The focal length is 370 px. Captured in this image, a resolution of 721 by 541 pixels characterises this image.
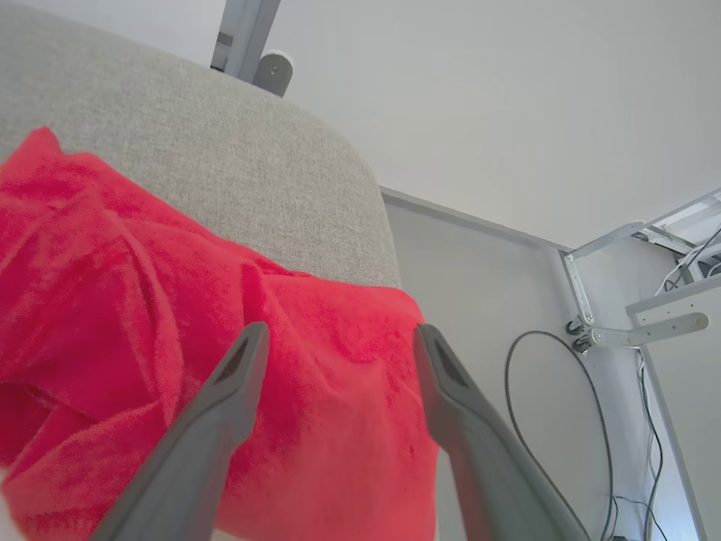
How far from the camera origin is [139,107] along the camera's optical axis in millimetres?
212

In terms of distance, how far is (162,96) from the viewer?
0.742ft

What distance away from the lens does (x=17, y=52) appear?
7.23 inches

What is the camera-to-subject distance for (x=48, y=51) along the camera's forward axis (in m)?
0.20

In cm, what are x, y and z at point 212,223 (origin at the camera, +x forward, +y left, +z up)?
(20.5, 8.4, 2.6)

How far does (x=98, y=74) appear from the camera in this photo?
20.7 centimetres

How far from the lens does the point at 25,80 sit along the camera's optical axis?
0.588ft

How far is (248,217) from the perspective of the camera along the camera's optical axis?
22.1cm

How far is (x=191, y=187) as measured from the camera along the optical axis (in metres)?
0.21

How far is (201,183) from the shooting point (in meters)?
0.21

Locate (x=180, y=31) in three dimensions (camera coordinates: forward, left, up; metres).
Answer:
(0.360, 0.183, 0.244)

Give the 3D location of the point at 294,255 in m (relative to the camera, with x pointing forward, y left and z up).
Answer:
(0.225, 0.041, 0.009)
